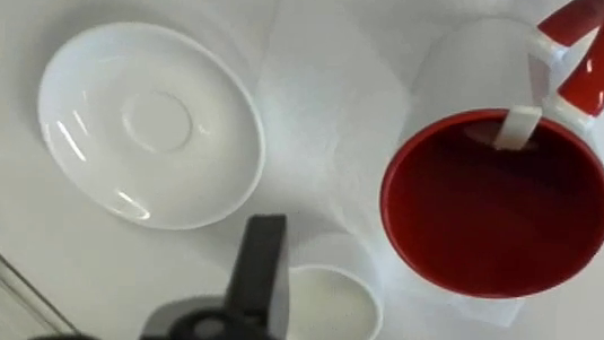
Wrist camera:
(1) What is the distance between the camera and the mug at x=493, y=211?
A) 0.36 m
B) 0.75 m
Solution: A
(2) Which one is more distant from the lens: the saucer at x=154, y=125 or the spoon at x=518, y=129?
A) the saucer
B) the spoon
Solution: A
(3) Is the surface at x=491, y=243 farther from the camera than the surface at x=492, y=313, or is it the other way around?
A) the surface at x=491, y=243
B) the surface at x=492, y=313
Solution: B
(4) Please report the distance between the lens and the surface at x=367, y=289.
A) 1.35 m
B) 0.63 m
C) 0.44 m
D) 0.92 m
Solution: C
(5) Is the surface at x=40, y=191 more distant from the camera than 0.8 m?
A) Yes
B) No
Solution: B
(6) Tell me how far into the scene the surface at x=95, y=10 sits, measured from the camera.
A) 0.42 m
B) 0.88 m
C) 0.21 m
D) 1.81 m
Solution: A
